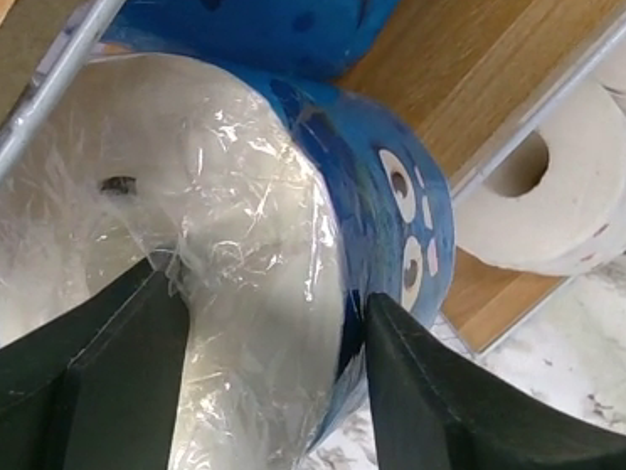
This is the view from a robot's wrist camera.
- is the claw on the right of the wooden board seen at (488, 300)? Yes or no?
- no
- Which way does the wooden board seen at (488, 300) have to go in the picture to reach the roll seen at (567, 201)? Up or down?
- up
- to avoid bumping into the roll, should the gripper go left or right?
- left
